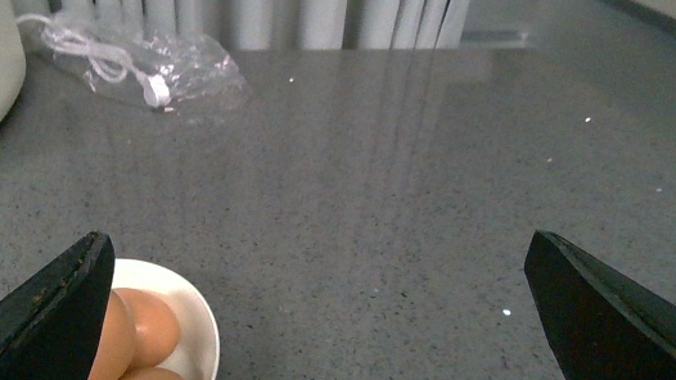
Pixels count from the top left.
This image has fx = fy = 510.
The approach-axis offset between the TCP and the white bowl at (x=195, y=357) is 0.094 metres.
Measured left/right from the fingertips, the white bowl sits 0.045 metres to the left.
